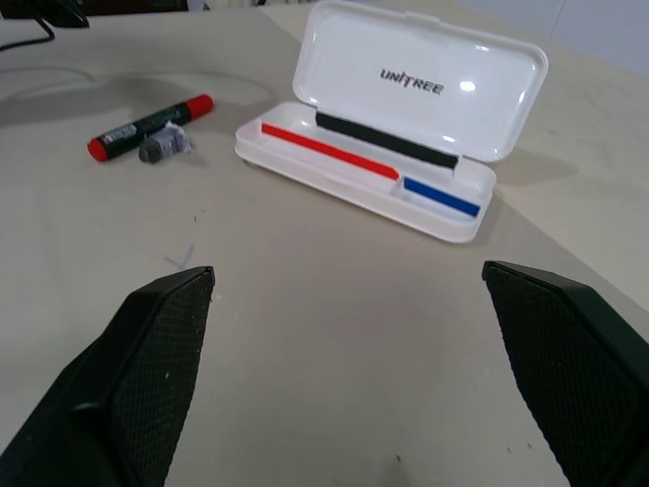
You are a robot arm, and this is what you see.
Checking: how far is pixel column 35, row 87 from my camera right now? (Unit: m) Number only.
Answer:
0.372
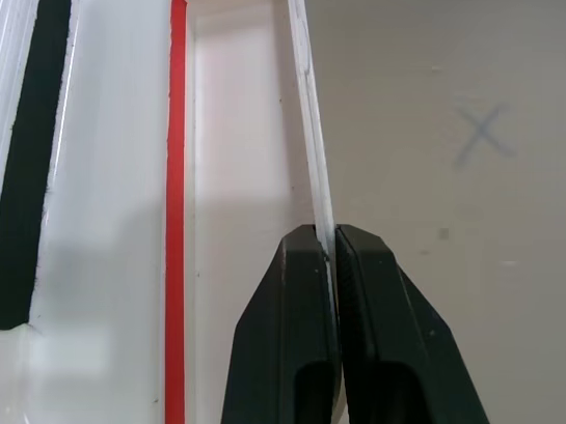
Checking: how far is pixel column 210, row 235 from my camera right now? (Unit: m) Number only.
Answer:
0.128
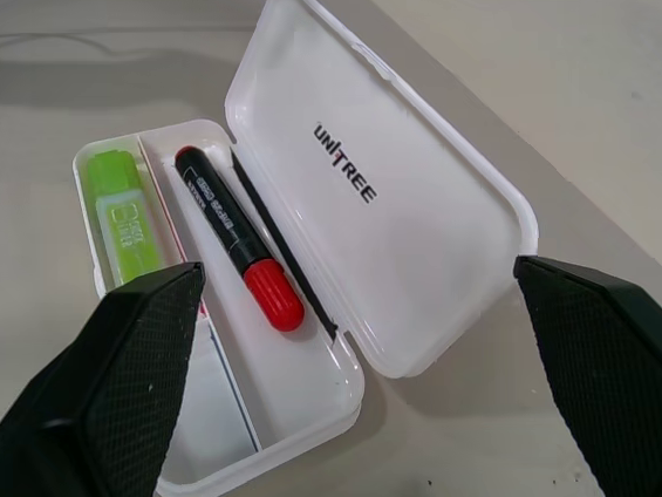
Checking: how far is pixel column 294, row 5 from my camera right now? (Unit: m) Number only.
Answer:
0.231
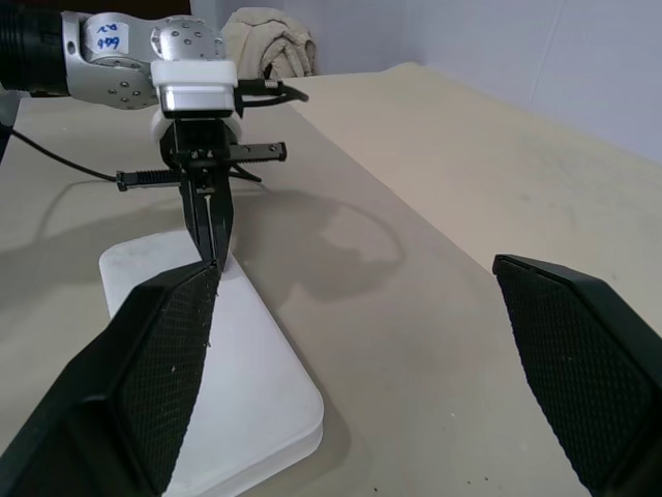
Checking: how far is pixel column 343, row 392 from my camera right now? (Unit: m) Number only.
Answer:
0.247
